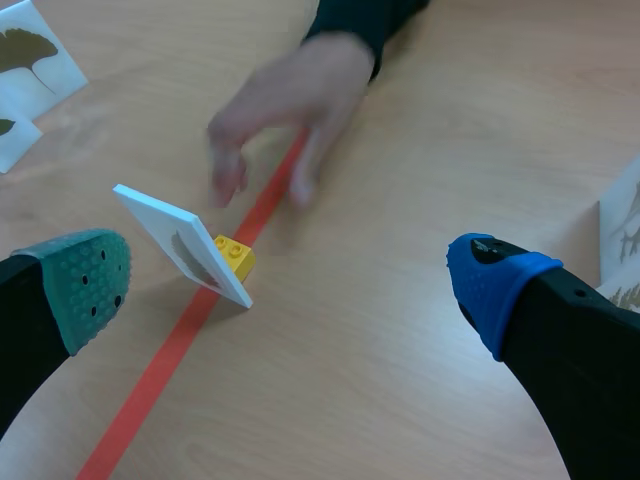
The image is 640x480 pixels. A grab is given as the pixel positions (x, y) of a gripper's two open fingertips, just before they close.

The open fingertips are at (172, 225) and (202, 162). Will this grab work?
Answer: No

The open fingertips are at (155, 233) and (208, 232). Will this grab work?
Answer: No

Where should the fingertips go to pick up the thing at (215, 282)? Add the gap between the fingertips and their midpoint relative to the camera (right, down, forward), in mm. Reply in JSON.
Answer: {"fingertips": [[128, 216], [225, 252]], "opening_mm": 78, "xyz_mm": [-94, -3, 243]}

